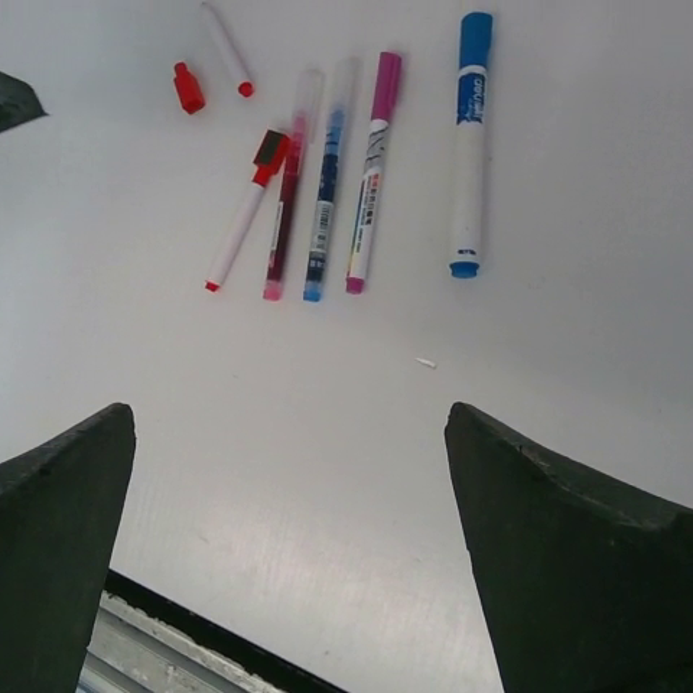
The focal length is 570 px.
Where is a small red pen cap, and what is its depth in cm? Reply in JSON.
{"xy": [270, 158], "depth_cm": 33.9}
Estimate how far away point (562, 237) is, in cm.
27.8
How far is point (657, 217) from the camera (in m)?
0.26
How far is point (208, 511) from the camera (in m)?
0.34
